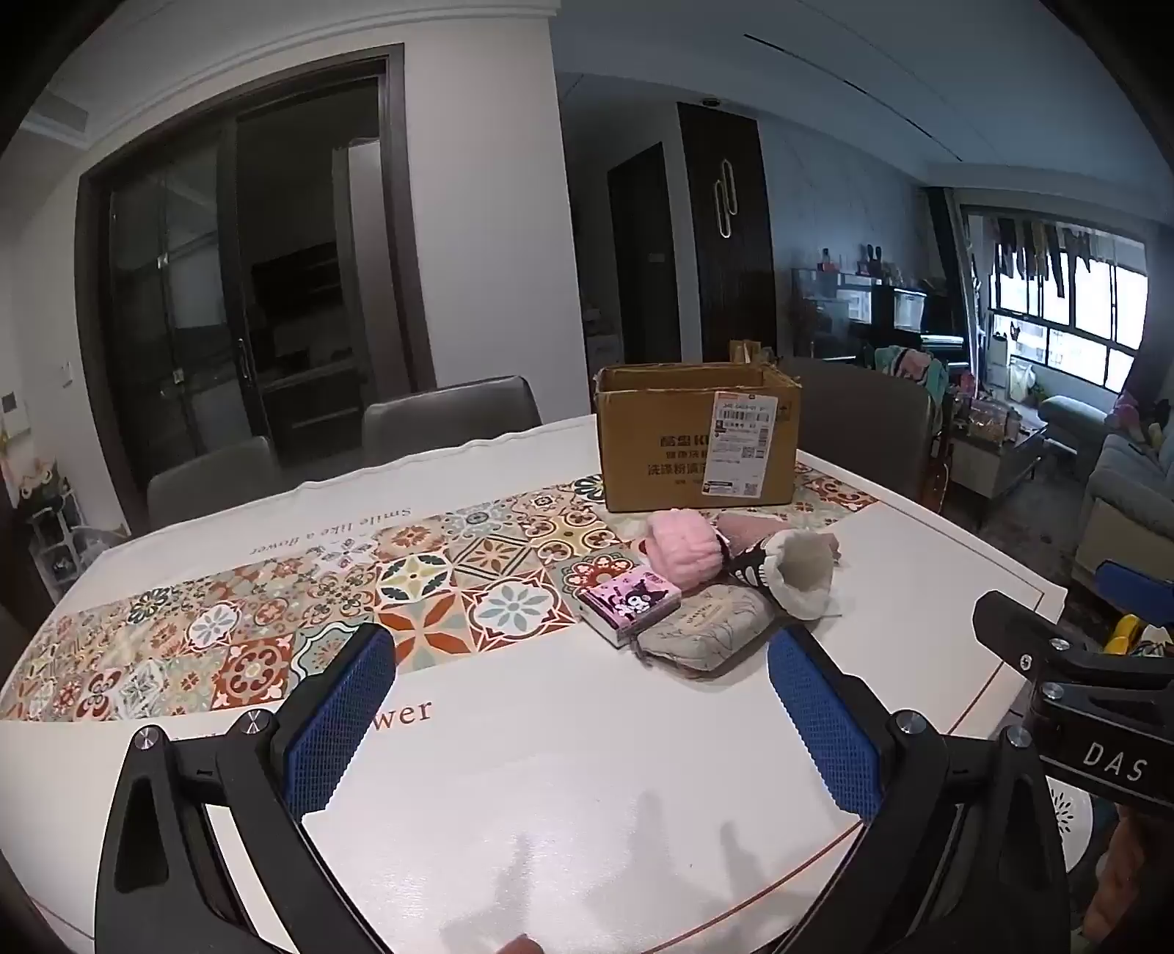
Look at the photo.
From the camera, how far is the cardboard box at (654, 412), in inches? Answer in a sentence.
In camera coordinates, the cardboard box at (654, 412) has a depth of 18.9in.
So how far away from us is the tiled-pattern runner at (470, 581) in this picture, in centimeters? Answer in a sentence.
The range from the camera to the tiled-pattern runner at (470, 581) is 44.7cm.
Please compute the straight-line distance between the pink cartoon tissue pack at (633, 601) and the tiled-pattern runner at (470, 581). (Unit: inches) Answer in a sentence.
The direct distance between the pink cartoon tissue pack at (633, 601) and the tiled-pattern runner at (470, 581) works out to 7.1in.
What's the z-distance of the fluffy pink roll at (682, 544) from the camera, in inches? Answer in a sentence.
Along the camera's viewing axis, the fluffy pink roll at (682, 544) is 15.0in out.
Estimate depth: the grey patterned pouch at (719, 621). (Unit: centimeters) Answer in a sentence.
The grey patterned pouch at (719, 621) is at a depth of 31.5cm.
